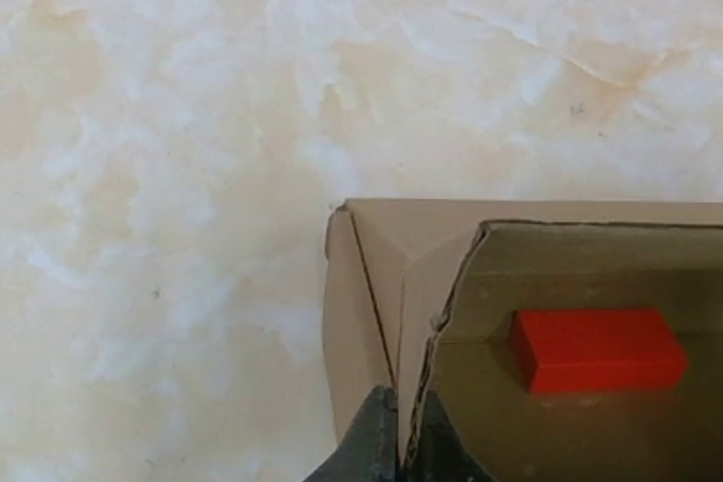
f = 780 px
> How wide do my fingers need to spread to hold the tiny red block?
2.6 cm
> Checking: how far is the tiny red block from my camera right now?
23.7 cm
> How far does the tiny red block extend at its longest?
5.4 cm
